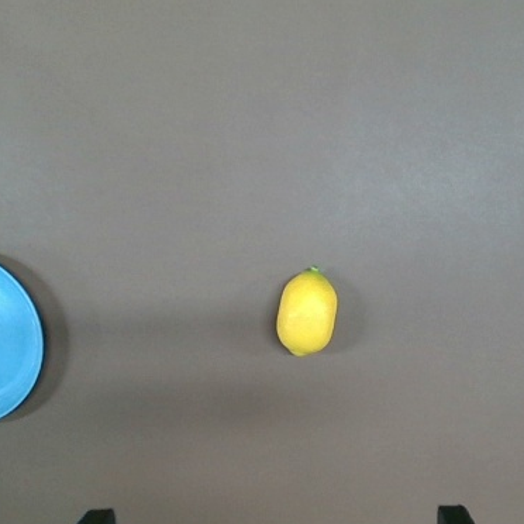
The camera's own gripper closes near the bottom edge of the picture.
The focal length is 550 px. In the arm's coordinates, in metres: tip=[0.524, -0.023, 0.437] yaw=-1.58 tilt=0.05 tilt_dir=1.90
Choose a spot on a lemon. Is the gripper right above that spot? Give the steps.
Lemon: pixel (306, 314)
Where the gripper would land: (319, 325)
Error right in the image ≈ -0.013 m
Error up in the image ≈ 0.011 m
Image right, in the arm's axes = (cos(yaw), sin(yaw)) = (cos(-1.58), sin(-1.58)) = (-0.009, -1.000)
Image up, in the arm's axes = (-sin(yaw), cos(yaw)) = (1.000, -0.009)
Move = error right · image right + error up · image up = -0.013 · (-0.009, -1.000) + 0.011 · (1.000, -0.009) = (0.011, 0.013) m
New position = tip + move = (0.524, -0.023) + (0.011, 0.013) = (0.535, -0.010) m
Distance to move = √(0.011² + 0.013²) = 0.017 m
Lined up (within 0.02 m)? 0.017 < 0.02, so yes
